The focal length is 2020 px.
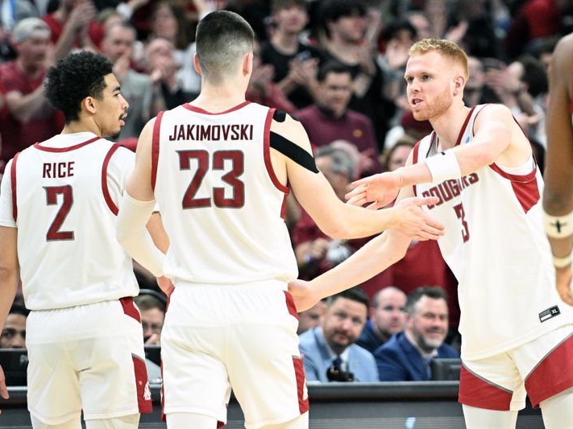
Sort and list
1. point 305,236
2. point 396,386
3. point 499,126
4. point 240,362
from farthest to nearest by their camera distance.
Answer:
point 305,236
point 396,386
point 499,126
point 240,362

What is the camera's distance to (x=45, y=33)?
19648 mm

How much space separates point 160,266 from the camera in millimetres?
9854

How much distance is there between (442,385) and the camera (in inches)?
518

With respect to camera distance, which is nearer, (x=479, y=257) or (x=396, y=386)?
(x=479, y=257)

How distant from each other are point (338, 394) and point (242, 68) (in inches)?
179

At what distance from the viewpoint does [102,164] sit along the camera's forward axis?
1024 centimetres

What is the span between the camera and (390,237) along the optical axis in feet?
35.9

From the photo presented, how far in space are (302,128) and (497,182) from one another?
68.3 inches

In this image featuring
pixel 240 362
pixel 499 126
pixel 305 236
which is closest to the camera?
pixel 240 362

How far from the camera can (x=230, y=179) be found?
27.7 ft

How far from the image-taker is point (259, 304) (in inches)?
332

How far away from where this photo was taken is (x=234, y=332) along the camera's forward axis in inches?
328

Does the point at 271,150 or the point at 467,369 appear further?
the point at 467,369

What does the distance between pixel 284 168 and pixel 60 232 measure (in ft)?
6.46

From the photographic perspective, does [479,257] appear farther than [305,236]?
No

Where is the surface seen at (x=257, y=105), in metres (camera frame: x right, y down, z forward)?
(-0.12, -0.47, 8.64)

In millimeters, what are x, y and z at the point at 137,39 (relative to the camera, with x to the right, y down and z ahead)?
(-1842, -2171, 24920)

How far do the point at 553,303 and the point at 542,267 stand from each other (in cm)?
20

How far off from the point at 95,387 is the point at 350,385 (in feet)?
10.4

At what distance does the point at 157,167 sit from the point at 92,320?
5.45 feet

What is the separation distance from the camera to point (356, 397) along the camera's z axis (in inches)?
511

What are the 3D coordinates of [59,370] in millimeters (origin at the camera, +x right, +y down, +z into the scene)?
(-1144, 787, 10152)
